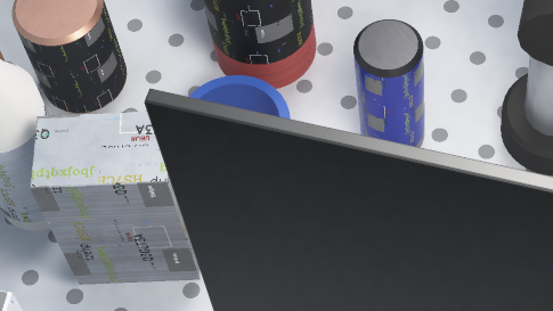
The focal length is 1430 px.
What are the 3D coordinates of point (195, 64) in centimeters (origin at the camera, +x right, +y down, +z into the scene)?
(-7.0, -7.9, 124.6)

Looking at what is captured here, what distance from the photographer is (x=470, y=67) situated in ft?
3.99

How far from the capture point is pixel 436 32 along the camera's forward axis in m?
1.24

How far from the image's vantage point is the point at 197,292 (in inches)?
44.70

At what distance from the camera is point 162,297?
3.727 feet

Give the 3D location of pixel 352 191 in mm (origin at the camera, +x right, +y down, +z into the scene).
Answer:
(37, 18, 687)

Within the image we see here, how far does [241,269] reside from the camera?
31.95 inches

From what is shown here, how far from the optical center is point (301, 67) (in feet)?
4.00

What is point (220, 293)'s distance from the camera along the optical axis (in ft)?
2.80

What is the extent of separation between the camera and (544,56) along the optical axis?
3.361 feet

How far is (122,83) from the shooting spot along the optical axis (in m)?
1.23
